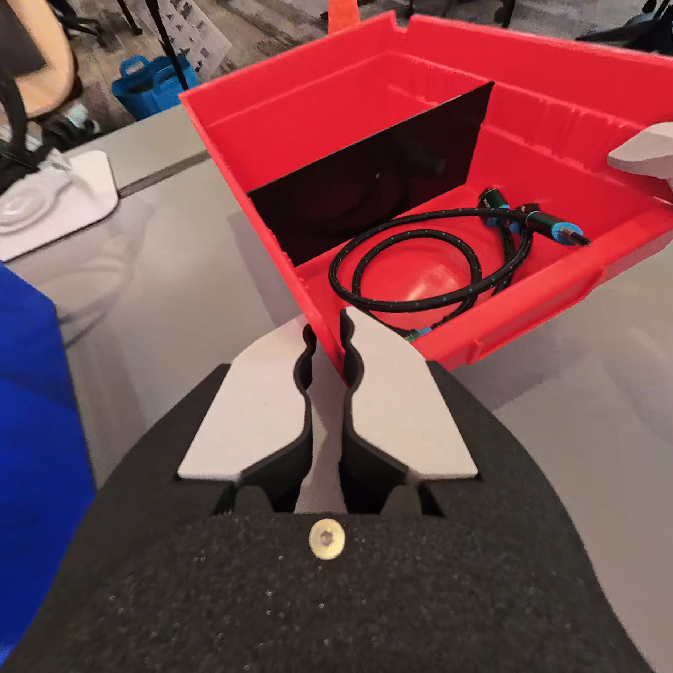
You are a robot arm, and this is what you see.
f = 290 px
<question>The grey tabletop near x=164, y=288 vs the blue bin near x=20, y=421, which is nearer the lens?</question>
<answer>The blue bin</answer>
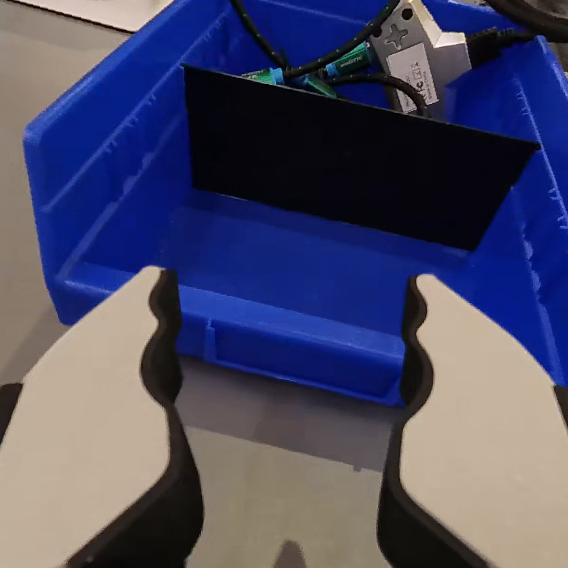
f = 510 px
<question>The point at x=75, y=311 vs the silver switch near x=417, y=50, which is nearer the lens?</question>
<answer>The point at x=75, y=311</answer>
